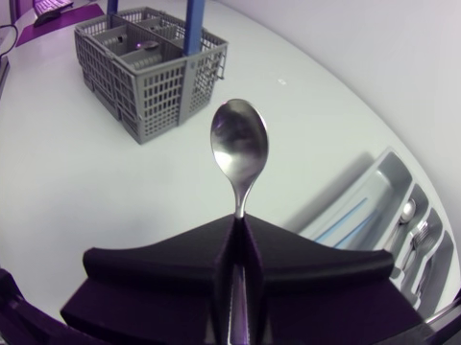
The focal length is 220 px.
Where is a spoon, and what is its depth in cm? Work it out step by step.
Location: (238, 135)
Opposite edges: (217, 162), (267, 153)
Size in pixels = √((267 − 217)² + (162 − 153)²) = 51 px
Real size ≈ 2.6 cm
Depth = focal length × real size ÷ size in pixels = 220 × 2.6 ÷ 51 = 11.2 cm
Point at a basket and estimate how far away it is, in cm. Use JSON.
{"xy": [151, 84], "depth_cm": 21.0}
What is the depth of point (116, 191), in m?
0.23
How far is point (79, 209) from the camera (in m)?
0.20
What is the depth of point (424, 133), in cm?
47.2
